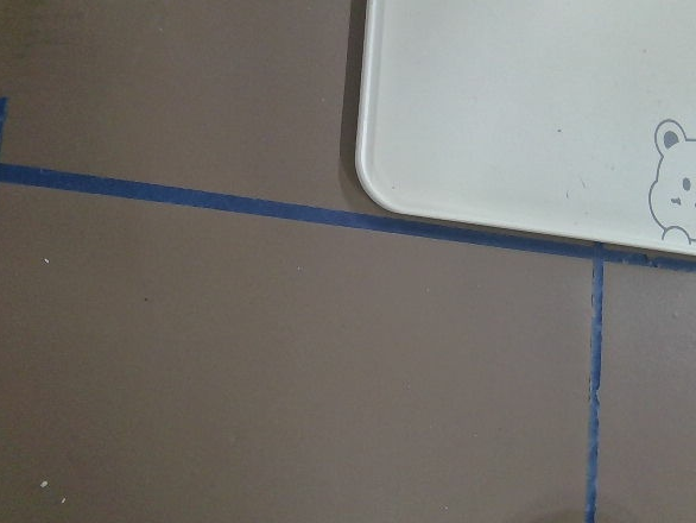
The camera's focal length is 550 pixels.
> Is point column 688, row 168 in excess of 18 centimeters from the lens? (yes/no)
Yes
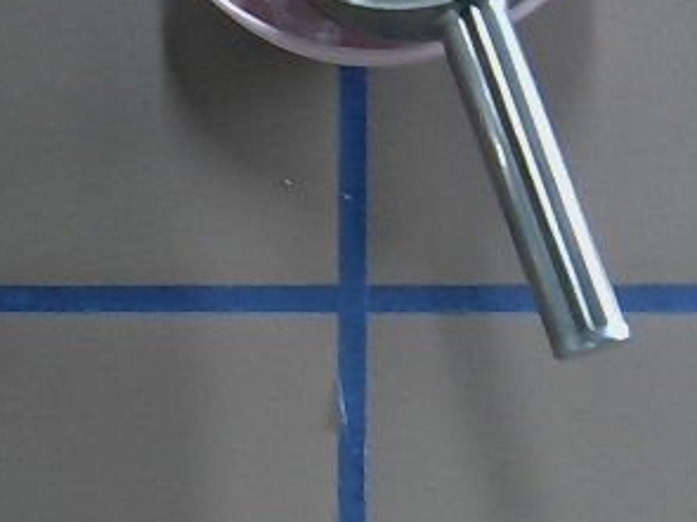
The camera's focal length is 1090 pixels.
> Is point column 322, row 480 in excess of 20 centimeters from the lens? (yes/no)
Yes
